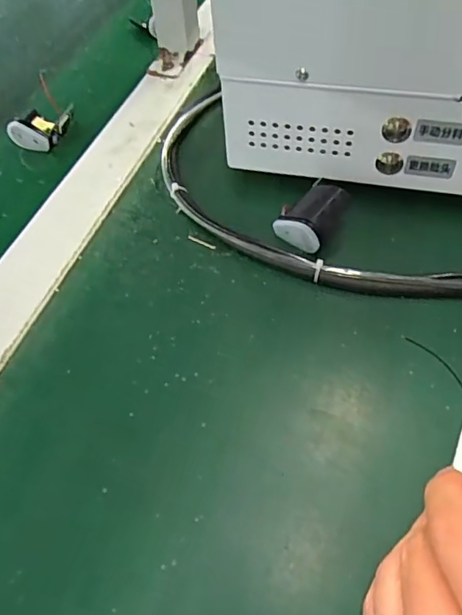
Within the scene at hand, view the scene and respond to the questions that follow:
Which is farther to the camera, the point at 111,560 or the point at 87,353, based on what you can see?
the point at 87,353

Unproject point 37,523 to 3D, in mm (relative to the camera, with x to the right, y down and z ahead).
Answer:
(-92, 103, 250)

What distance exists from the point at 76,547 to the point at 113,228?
0.692ft

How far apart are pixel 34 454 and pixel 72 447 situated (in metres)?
0.019

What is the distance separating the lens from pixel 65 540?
0.245m

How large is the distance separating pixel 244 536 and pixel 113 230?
224 millimetres

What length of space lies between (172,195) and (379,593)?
282mm

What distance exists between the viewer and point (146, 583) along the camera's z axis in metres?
0.231

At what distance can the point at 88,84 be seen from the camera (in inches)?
20.26

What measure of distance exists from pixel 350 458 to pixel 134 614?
0.121 meters

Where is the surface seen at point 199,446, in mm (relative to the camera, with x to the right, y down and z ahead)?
(-16, 71, 268)

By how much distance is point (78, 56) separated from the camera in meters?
0.548

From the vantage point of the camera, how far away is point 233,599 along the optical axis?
8.88 inches

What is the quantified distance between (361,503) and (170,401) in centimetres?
11.1

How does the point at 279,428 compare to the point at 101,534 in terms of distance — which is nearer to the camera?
the point at 101,534

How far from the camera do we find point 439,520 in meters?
0.170

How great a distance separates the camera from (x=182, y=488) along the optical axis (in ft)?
0.836

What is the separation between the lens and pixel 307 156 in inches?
14.08

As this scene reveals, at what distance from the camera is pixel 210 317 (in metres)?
0.319

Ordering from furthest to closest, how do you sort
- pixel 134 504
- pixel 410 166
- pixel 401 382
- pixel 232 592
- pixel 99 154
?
pixel 99 154 > pixel 410 166 > pixel 401 382 > pixel 134 504 > pixel 232 592

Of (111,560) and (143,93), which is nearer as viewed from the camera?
(111,560)

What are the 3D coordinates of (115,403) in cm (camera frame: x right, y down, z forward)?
(-6.3, 5.3, 28.7)

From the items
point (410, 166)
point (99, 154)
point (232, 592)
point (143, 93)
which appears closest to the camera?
point (232, 592)
